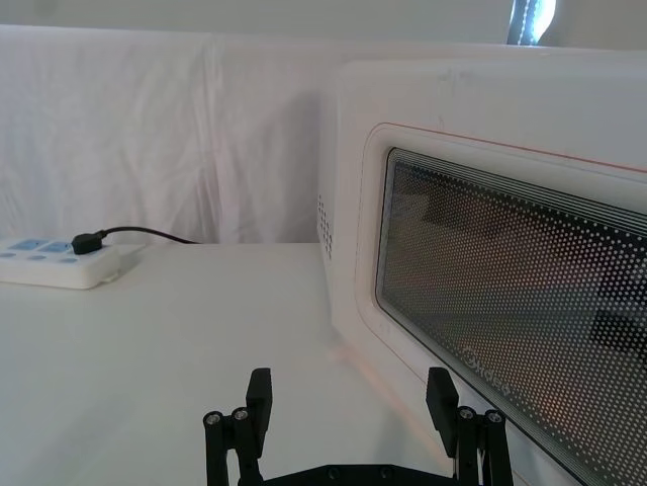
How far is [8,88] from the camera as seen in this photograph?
0.575m

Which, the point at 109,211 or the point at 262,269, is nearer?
the point at 262,269

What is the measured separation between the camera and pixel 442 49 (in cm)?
61.9

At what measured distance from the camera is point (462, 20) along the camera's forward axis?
0.821 m

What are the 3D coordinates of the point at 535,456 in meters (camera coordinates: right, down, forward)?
(0.103, 0.105, 0.196)

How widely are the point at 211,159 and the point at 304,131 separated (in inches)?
6.06

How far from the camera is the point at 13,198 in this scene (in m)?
0.622

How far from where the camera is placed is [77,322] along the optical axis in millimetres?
408

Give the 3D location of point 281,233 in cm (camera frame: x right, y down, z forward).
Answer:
(-7.8, -1.6, 68.6)

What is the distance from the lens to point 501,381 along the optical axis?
0.707 feet

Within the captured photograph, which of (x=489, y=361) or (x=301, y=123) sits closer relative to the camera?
(x=489, y=361)

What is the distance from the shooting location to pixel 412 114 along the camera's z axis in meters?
0.245

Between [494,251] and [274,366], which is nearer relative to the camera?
[494,251]

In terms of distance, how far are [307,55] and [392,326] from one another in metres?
0.462

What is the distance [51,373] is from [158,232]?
318 millimetres

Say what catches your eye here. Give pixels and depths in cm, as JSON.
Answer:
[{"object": "cream door", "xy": [504, 304], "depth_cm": 21.1}]

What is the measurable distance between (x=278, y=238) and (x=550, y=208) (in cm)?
54.0

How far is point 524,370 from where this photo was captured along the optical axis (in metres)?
0.203
